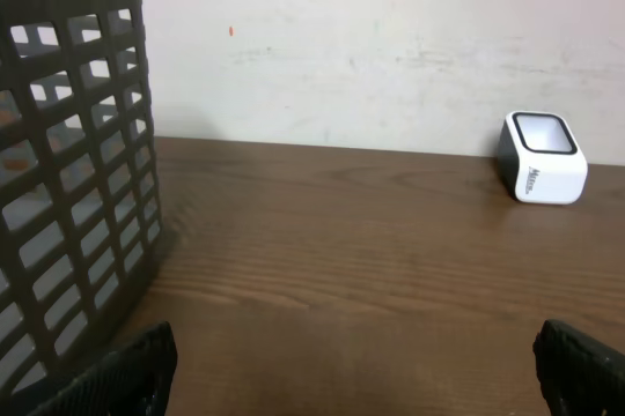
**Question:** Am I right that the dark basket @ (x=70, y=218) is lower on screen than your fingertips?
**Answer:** Nope.

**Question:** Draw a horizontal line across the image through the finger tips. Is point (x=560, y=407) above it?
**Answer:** Nope.

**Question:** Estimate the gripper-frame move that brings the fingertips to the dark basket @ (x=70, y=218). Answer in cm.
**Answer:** You'd move 16.1 cm left, 2.6 cm down and 11.6 cm forward.

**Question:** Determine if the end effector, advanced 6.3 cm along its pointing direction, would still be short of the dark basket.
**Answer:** yep

